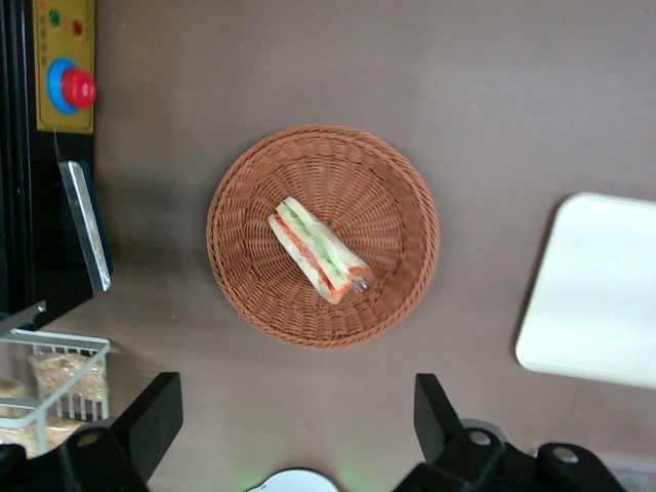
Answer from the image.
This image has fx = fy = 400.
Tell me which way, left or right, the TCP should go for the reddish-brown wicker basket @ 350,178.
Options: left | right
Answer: right
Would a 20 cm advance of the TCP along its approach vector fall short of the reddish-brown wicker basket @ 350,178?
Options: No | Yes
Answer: Yes
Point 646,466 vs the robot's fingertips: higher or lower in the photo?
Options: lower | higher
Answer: lower
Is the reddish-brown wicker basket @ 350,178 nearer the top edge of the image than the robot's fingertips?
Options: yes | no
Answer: yes
